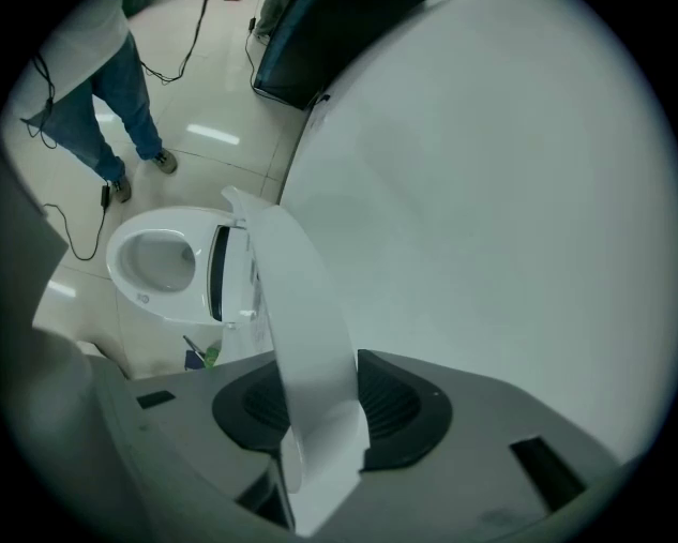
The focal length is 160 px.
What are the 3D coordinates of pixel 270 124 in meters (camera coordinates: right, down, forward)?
(-0.445, -0.970, 0.786)

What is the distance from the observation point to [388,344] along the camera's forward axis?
0.202 m

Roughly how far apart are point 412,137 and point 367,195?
0.125m

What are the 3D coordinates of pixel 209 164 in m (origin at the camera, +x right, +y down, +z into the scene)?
(-0.741, -0.616, 0.663)

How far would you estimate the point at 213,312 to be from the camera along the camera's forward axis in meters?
0.433

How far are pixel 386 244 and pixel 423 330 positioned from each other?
0.126 m

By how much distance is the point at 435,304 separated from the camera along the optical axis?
0.161 m

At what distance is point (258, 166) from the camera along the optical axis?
2.718 feet

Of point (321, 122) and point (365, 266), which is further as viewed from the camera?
point (321, 122)

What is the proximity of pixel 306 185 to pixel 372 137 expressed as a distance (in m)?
0.332

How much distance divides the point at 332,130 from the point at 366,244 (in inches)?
19.39

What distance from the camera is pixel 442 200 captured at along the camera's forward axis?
6.50 inches

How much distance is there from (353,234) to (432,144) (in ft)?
0.634

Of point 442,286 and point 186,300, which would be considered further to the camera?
point 186,300

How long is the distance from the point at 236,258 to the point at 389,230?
434mm

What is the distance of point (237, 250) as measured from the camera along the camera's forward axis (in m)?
0.431

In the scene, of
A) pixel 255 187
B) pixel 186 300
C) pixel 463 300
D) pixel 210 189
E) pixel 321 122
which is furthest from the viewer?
pixel 255 187

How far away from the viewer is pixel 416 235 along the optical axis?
0.630ft

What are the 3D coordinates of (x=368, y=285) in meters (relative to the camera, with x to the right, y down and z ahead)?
(0.046, 0.022, 0.247)

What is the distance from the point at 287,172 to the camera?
0.938 metres

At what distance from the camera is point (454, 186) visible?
0.153m

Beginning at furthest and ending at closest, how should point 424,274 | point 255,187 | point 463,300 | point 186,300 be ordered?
point 255,187, point 186,300, point 424,274, point 463,300
